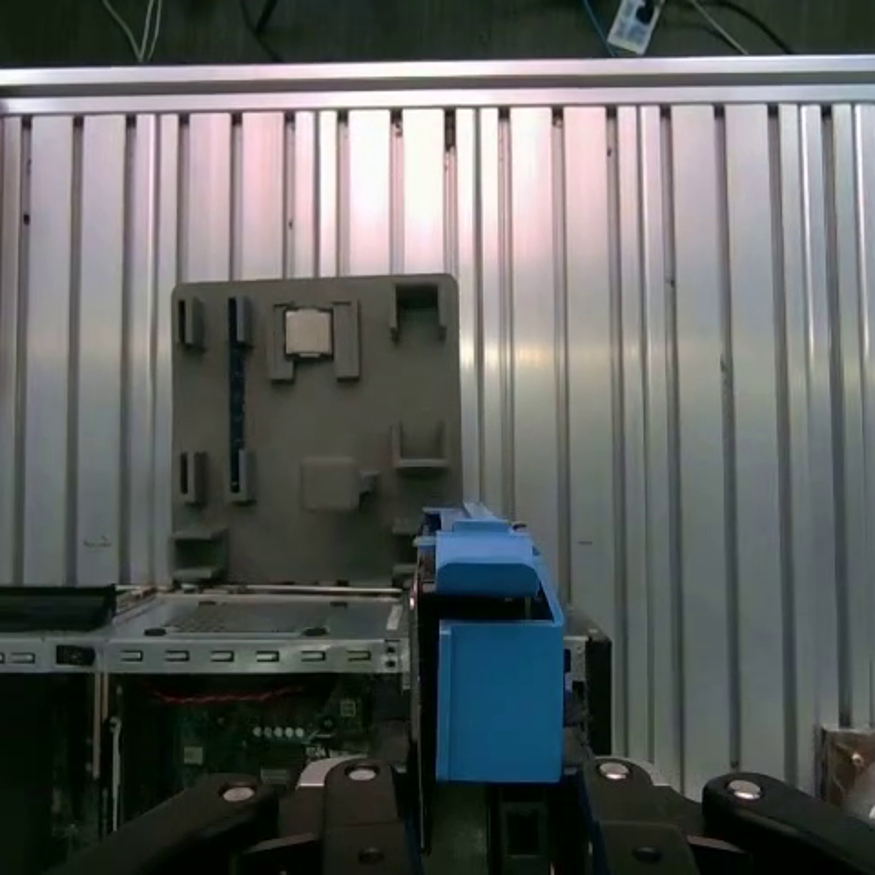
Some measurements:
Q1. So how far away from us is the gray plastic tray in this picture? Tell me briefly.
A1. About 20.4 inches.

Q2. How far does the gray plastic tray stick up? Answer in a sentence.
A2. It stands 5.8 inches high.

